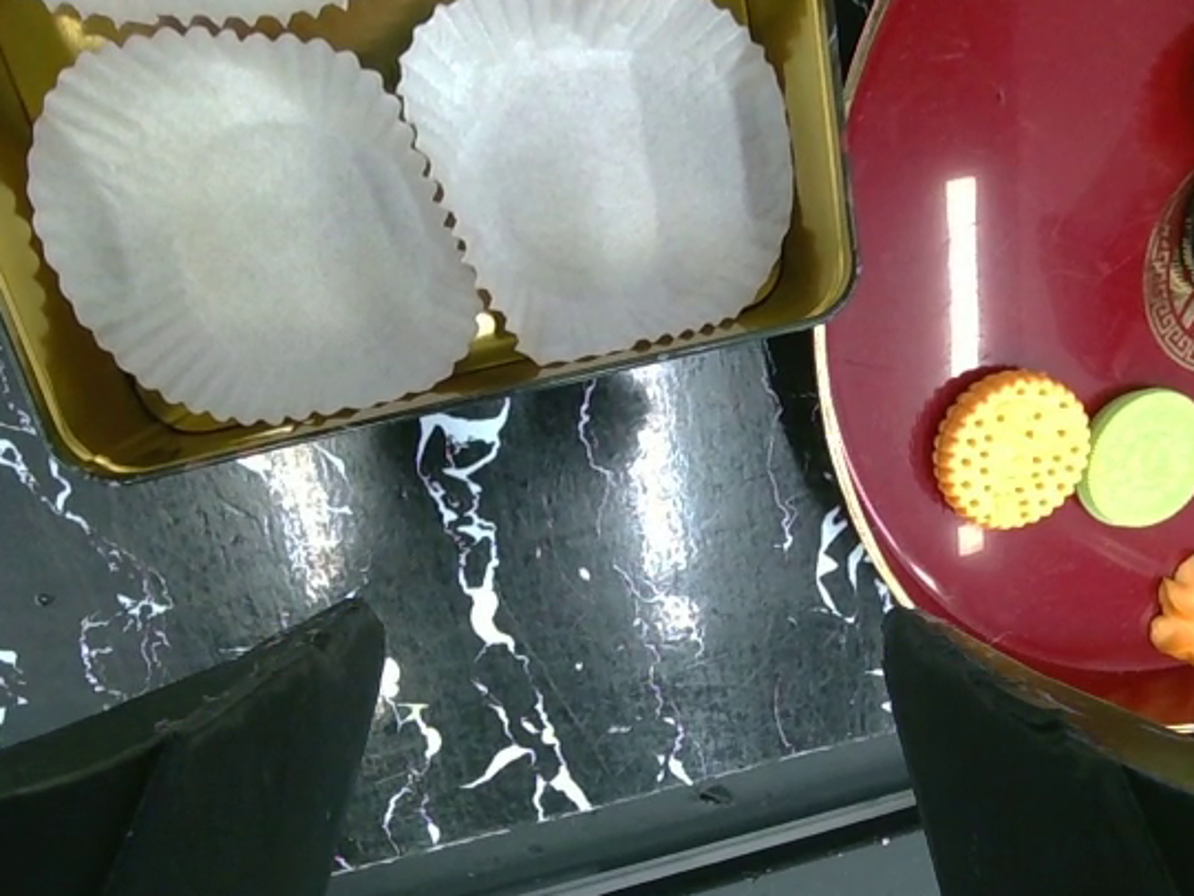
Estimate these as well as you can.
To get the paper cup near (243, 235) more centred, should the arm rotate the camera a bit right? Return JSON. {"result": "no"}
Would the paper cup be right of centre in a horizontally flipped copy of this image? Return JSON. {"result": "yes"}
